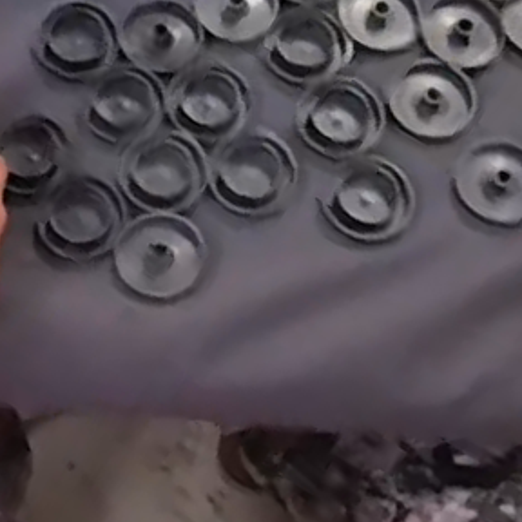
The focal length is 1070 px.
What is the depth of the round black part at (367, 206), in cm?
41.5
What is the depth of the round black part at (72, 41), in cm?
43.7
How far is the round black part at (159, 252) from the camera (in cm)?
40.9
